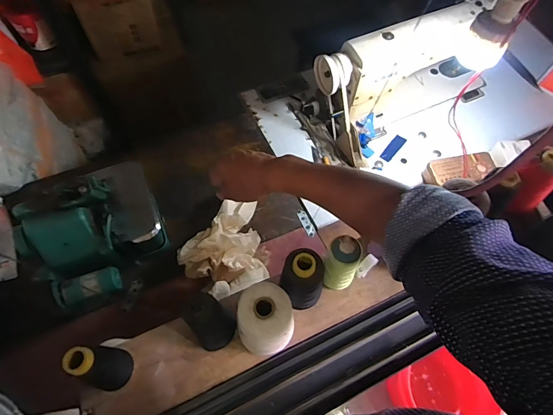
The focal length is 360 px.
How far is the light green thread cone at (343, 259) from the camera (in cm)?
47.3
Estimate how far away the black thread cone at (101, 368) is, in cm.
41.6
